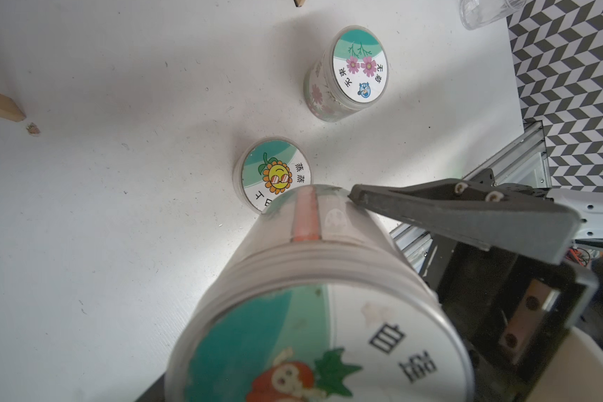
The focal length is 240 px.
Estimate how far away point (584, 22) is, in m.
0.44
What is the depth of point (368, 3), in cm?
37.2
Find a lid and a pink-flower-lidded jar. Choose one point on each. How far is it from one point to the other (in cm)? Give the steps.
Lid: pixel (360, 64), depth ≈ 28.3 cm
Pink-flower-lidded jar: pixel (346, 78), depth ≈ 27.8 cm
Difference across the image ≈ 2.6 cm
Depth difference = 28.3 - 27.8 = 0.5 cm
Total distance = sqrt(difference across the image^2 + depth difference^2) = sqrt(2.6^2 + 0.5^2) = 2.6 cm
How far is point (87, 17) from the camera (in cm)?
24.8
